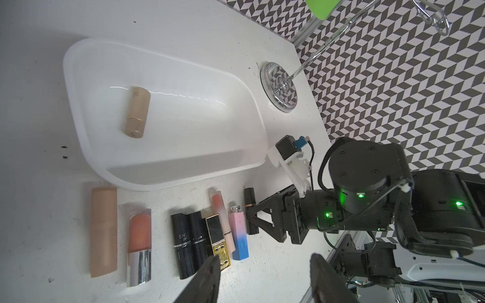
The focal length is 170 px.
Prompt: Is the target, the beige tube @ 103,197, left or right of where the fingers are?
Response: Left!

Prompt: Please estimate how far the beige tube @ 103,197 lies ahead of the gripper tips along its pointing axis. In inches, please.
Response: Roughly 3.5 in ahead of the tips.

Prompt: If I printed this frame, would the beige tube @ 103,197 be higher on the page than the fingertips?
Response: Yes.

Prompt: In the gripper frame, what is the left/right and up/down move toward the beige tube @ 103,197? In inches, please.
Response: You'd move 6.7 in to the left and 1.1 in down.

